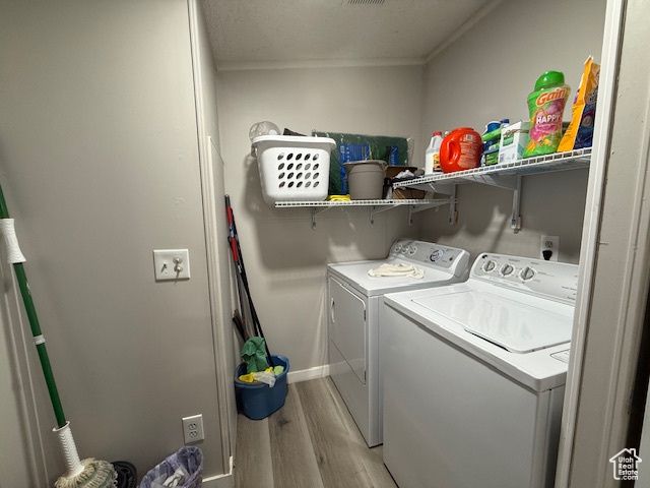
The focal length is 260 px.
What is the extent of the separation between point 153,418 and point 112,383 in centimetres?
24

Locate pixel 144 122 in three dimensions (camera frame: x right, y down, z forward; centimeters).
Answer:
(-71, -47, 103)

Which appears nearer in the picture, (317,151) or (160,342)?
(160,342)

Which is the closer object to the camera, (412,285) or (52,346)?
(52,346)

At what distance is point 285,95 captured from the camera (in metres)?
1.93

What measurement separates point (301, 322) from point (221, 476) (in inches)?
40.7

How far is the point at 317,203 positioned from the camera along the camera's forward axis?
1699 millimetres

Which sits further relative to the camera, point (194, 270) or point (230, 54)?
point (230, 54)

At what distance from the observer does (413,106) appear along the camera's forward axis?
2.17 meters

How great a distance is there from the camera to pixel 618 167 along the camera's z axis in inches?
19.7

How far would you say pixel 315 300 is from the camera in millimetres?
2154

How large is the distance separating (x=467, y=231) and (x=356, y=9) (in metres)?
1.52

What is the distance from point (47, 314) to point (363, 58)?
2.37 meters

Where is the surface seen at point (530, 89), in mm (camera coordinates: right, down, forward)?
(1063, -795, 1359)

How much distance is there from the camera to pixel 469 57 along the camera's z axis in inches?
67.2

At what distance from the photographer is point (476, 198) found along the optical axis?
1.75 m

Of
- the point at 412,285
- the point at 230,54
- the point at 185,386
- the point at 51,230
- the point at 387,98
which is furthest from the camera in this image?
the point at 387,98

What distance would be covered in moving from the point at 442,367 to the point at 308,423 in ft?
4.04

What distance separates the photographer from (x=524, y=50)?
139 cm

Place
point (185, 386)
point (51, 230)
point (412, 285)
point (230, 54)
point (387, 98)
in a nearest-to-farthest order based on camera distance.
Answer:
point (51, 230) < point (185, 386) < point (412, 285) < point (230, 54) < point (387, 98)

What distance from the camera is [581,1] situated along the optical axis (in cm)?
114

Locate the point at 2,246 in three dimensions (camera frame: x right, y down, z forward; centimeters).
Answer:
(-114, 1, 93)

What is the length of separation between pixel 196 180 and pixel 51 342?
2.81 ft
